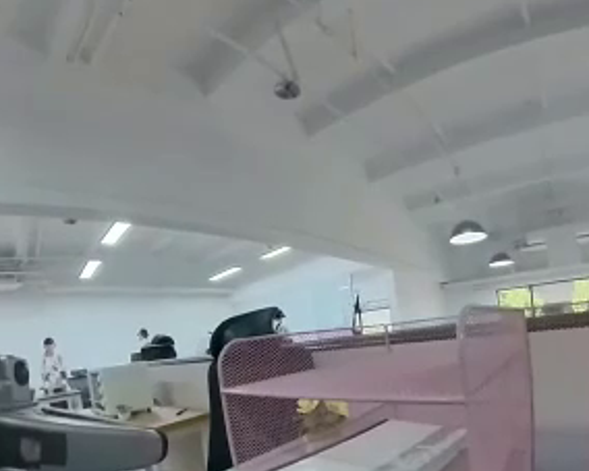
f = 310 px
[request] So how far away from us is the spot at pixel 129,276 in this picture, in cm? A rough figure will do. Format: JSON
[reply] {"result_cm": 539}
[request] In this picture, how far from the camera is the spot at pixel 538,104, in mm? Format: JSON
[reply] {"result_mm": 3050}
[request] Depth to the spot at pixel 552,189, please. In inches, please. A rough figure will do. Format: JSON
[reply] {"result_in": 155}
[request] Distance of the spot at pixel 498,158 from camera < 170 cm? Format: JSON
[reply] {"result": false}
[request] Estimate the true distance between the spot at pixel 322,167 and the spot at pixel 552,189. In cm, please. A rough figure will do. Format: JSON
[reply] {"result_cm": 349}
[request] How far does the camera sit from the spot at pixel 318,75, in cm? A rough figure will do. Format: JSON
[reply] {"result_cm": 324}
